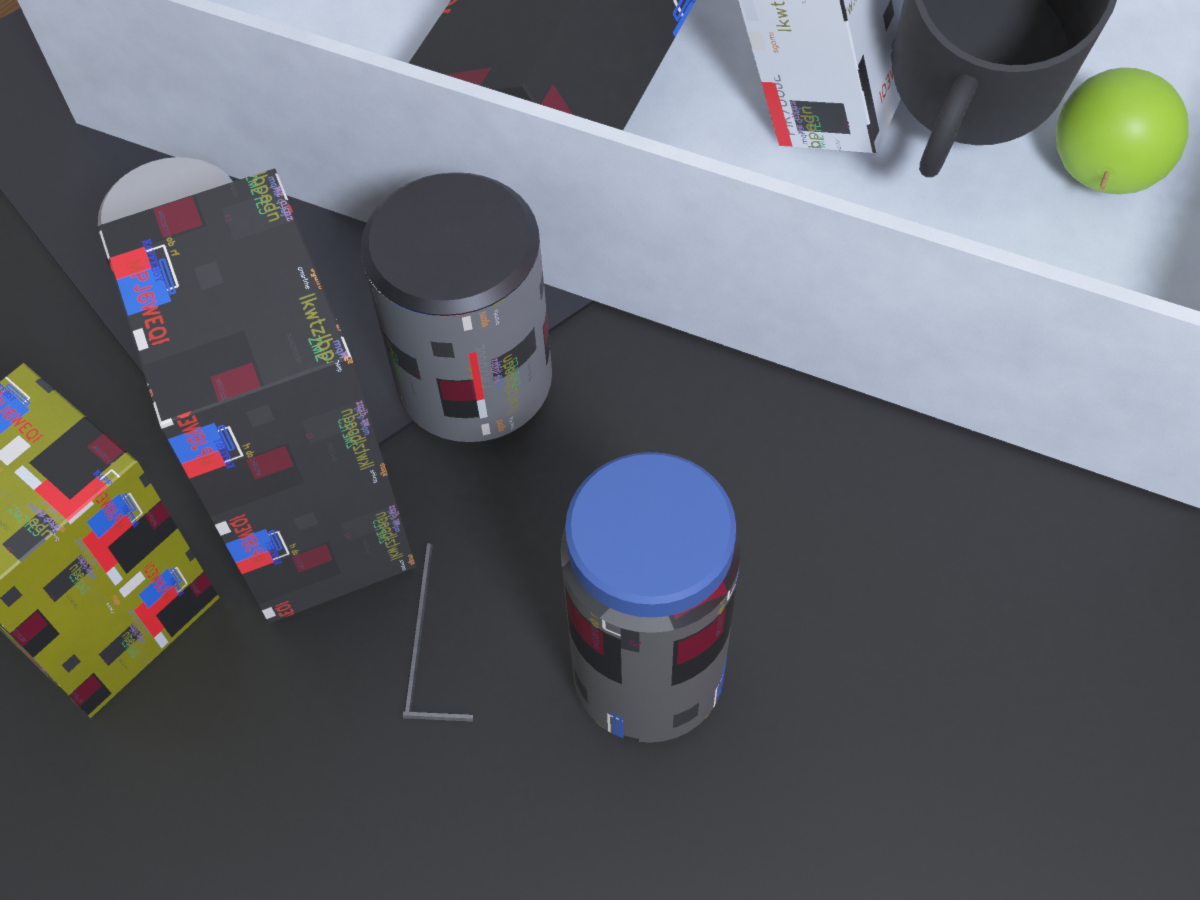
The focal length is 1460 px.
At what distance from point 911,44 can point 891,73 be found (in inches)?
2.74

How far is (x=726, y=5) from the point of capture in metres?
0.81

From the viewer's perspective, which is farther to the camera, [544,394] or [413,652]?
[544,394]

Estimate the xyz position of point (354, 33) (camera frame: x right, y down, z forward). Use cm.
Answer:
(-13.6, -23.0, 80.9)

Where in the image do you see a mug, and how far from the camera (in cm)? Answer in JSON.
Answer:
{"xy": [982, 83], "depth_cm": 64.2}

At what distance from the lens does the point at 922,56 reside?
0.66 metres

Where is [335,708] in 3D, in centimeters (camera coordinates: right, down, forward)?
(-11.2, 10.9, 61.9)

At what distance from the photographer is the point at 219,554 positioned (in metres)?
0.66

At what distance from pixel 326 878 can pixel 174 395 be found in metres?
0.21

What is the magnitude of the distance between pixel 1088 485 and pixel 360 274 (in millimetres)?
362

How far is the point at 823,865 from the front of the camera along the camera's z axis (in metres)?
0.58

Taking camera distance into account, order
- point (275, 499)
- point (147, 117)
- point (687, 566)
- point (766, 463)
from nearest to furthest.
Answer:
point (687, 566) → point (275, 499) → point (766, 463) → point (147, 117)

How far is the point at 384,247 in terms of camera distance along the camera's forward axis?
59.9cm

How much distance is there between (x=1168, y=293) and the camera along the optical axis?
709 mm

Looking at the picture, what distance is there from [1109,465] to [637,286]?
9.05 inches

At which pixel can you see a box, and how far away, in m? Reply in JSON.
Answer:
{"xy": [258, 391], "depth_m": 0.497}

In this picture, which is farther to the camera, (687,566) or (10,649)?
(10,649)

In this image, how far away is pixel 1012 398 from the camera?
25.37 inches

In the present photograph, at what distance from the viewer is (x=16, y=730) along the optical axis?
0.62m
